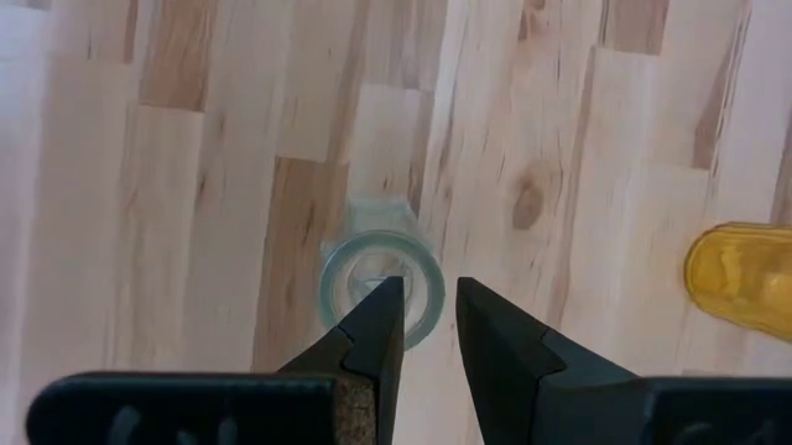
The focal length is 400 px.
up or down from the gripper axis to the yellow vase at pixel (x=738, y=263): Down
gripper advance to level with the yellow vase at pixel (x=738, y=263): 10.0 centimetres
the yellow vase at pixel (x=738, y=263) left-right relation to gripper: Right
